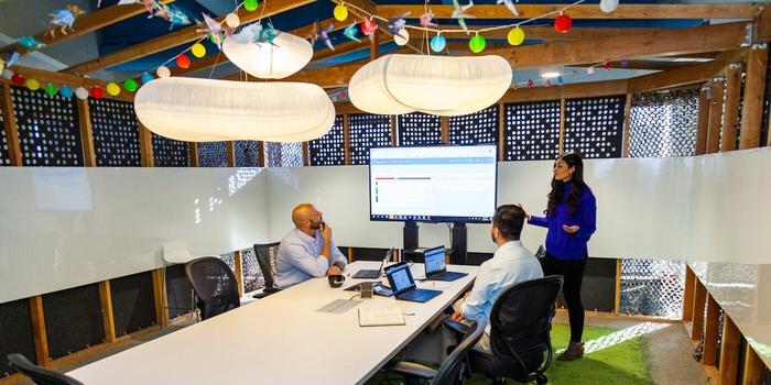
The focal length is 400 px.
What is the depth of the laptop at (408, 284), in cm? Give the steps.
Edge pixels: (386, 267), (427, 301)
Real span ≈ 35.5 cm
Span in pixels = √((427 - 386)² + (301 - 267)²) = 53 px
Distance = focal length × real span / span in pixels = 400 × 35.5 / 53 = 267.9 cm
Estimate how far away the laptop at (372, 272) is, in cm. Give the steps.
Edge pixels: (351, 277), (393, 249)
Real span ≈ 40.2 cm
Span in pixels = √((393 - 351)² + (277 - 249)²) = 50 px
Distance = focal length × real span / span in pixels = 400 × 40.2 / 50 = 321.6 cm
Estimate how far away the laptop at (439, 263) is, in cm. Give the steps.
Edge pixels: (425, 274), (467, 274)
Real span ≈ 32.5 cm
Span in pixels = 467 - 425 = 42 px
Distance = focal length × real span / span in pixels = 400 × 32.5 / 42 = 309.5 cm
